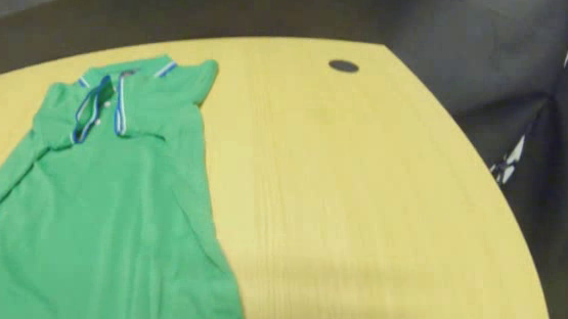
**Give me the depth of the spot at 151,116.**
about 404 millimeters

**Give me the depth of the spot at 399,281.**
about 255 millimeters

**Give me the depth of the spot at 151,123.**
about 391 millimeters

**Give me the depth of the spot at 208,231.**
about 273 millimeters

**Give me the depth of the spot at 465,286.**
about 256 millimeters

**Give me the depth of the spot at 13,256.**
about 220 millimeters

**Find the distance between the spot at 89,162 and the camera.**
about 333 millimeters

